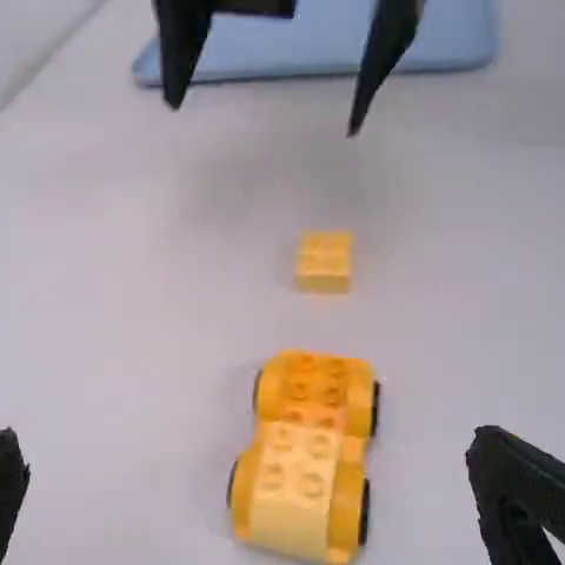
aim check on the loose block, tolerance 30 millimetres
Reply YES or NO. NO
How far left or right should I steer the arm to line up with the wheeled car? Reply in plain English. I need to move sideways to line up with the wheeled car, and the move is 28 millimetres right.
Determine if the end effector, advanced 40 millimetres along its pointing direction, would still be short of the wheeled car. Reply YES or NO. YES
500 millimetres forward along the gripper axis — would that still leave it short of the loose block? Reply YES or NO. NO
